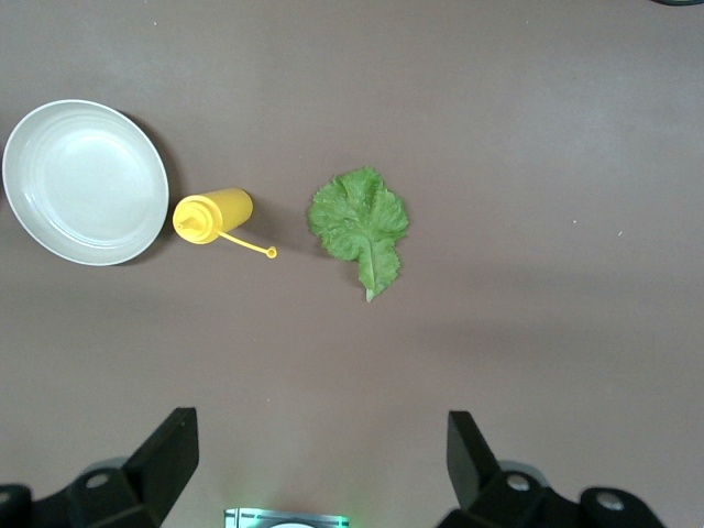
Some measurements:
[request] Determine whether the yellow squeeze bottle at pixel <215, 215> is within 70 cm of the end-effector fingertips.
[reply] yes
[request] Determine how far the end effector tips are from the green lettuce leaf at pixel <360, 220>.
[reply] approx. 38.5 cm
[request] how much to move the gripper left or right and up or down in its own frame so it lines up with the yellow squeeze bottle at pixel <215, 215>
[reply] left: 12.1 cm, up: 8.0 cm
